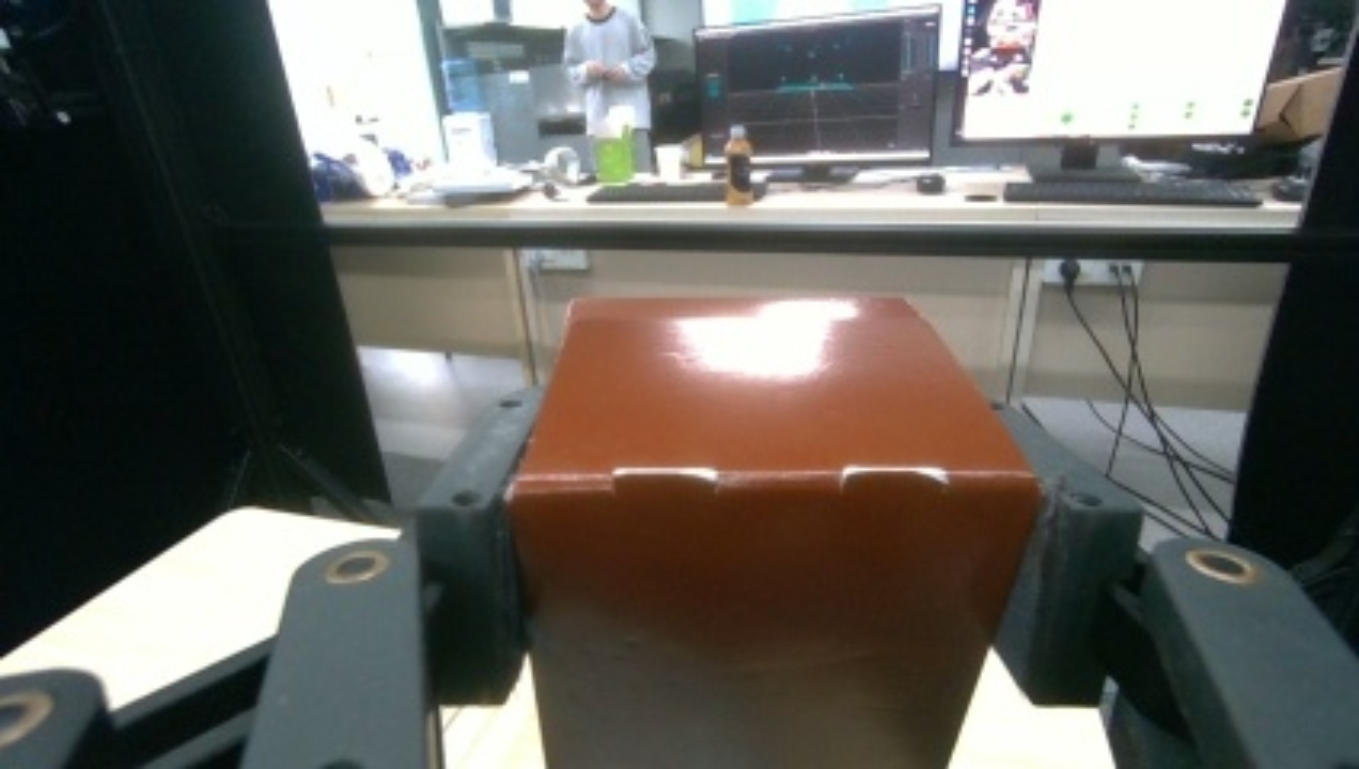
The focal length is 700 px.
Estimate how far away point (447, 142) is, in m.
4.068
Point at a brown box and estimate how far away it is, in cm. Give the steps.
Position in the image: (777, 488)
Edge pixels: (514, 533), (1027, 533)
Apparent span = 1027 - 514 = 513 px
Real span ≈ 5.3 cm
Distance = focal length * real span / apparent span = 700 * 5.3 / 513 = 7.2 cm
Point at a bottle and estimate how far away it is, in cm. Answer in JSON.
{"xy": [738, 145], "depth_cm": 146.6}
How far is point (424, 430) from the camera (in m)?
2.210
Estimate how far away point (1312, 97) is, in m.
1.418
